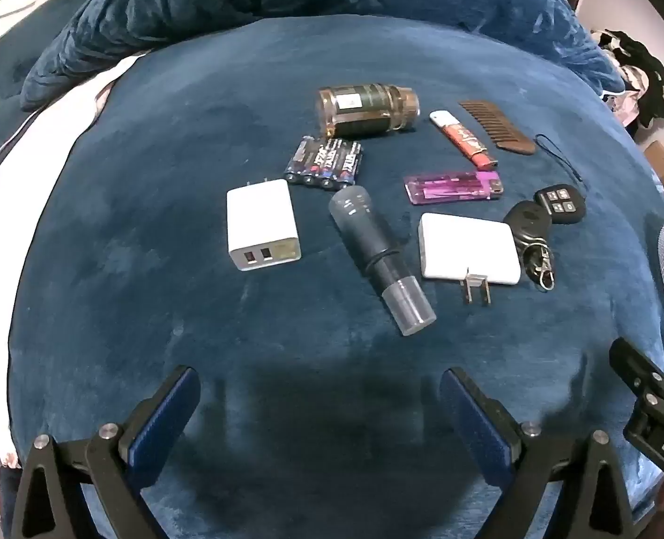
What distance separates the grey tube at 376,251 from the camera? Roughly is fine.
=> Around 6 in.
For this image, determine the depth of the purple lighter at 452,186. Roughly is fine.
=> Around 8 in.
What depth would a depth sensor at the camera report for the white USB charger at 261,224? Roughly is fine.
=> Around 6 in.
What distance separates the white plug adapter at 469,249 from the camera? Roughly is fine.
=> Around 6 in.
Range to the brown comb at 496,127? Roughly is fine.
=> Around 9 in.
